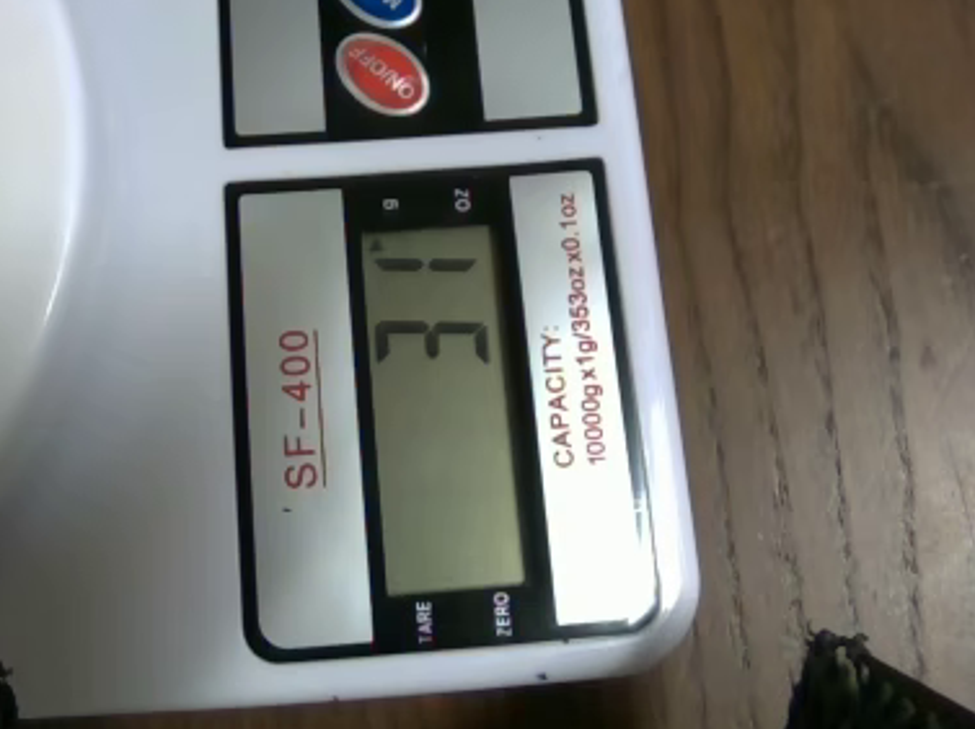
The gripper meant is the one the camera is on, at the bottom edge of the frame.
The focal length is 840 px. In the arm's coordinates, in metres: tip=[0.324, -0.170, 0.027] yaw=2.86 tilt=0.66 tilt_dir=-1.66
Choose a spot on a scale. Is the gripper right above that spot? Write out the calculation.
Scale: at (272, 420)
Where the gripper would land: (415, 677)
Gap right in the picture: about -0.019 m
Gap up in the picture: about 0.035 m
Picture right, in the arm's axes = (cos(yaw), sin(yaw)) = (cos(2.86), sin(2.86)) = (-0.961, 0.278)
Picture up, in the arm's axes = (-sin(yaw), cos(yaw)) = (-0.278, -0.961)
Move = gap right * picture right + gap up * picture up = -0.019 * (-0.961, 0.278) + 0.035 * (-0.278, -0.961) = (0.009, -0.039) m
Target = tip + move = (0.324, -0.170) + (0.009, -0.039) = (0.333, -0.209) m
Length of the move = sqrt(0.009^2 + (-0.039)^2) = 0.040 m
Lined up (within 0.02 m)? 0.040 >= 0.02, so no
